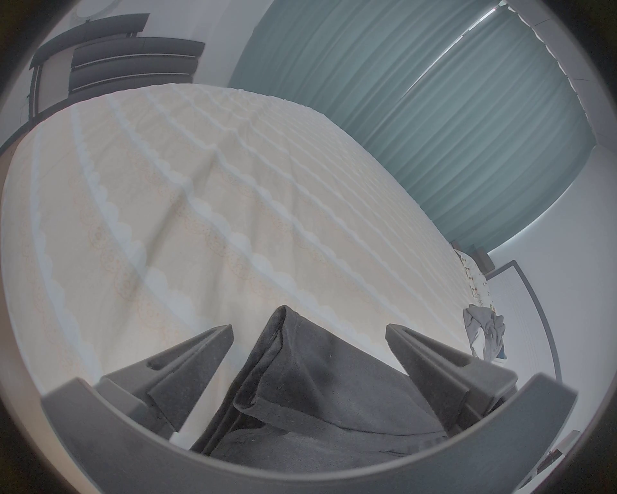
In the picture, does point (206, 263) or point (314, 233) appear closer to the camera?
point (206, 263)

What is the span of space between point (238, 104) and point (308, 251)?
0.45 m

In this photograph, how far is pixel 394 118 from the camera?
1031 millimetres

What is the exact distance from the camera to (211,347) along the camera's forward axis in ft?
0.23

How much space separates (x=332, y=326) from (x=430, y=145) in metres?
1.57

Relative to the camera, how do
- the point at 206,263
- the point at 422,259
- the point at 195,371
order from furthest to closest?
the point at 422,259 → the point at 206,263 → the point at 195,371

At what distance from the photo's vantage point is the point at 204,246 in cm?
13.2

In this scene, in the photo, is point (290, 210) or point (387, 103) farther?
point (387, 103)

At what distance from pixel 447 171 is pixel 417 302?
1429mm

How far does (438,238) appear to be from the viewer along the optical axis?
84.3cm

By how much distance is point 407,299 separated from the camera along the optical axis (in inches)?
10.78

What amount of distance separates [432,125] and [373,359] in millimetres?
1607

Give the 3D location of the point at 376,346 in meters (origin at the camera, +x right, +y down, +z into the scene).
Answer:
(0.084, 0.121, 0.177)

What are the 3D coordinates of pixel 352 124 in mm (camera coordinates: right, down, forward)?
(378, -1039, 1194)

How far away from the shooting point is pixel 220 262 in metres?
0.13

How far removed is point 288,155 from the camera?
0.31 m

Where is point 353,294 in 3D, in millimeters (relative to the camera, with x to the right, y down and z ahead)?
(59, 60, 203)

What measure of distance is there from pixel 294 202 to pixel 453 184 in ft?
5.25

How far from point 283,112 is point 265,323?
663mm

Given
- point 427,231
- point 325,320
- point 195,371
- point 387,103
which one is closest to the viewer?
point 195,371

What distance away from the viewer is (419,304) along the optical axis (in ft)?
0.96

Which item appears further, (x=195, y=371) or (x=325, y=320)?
(x=325, y=320)

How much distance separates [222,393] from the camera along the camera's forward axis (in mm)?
83
